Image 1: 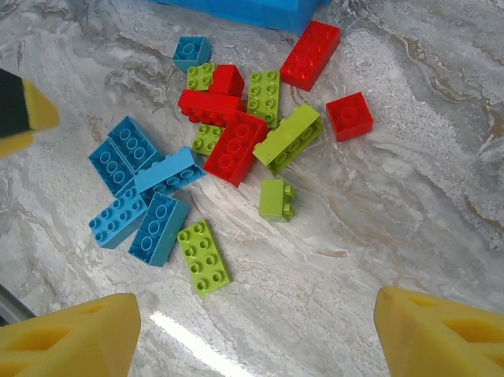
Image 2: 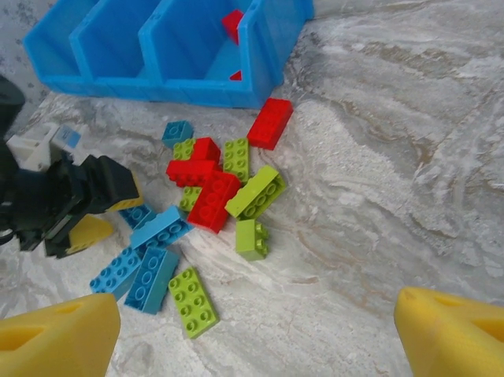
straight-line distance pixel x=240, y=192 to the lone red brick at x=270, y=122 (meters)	0.101
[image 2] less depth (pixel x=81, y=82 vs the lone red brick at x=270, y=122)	lone red brick at x=270, y=122
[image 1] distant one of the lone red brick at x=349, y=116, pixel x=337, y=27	pixel x=337, y=27
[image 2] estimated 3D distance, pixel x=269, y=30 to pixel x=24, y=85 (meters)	0.603
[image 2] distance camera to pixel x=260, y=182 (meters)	0.315
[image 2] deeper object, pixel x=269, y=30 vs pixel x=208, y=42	pixel x=208, y=42
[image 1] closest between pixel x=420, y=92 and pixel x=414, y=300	pixel x=414, y=300
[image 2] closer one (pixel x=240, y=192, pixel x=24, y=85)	pixel x=240, y=192
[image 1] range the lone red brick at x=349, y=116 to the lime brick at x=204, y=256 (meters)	0.177
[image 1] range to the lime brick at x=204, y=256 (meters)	0.278
